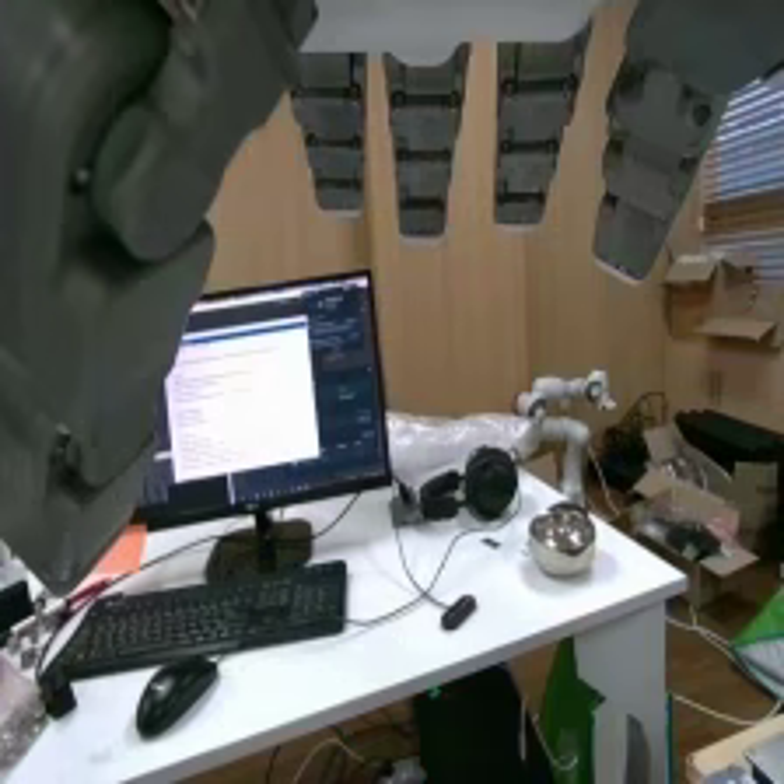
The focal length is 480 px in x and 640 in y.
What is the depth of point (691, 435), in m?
2.383
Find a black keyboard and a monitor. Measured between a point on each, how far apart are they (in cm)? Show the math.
Black keyboard: pixel (120, 631), depth ~ 77.0 cm
Monitor: pixel (274, 397), depth ~ 93.1 cm
Offset across the image ~ 35.4 cm
Depth offset = 93.1 - 77.0 = 16.1 cm
Distance = sqrt(offset across the image**2 + depth offset**2) = sqrt(35.4**2 + 16.1**2) = 38.9 cm
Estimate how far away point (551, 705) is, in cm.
126.6
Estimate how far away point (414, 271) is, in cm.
257.4
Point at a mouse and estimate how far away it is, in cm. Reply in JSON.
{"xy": [176, 687], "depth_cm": 62.2}
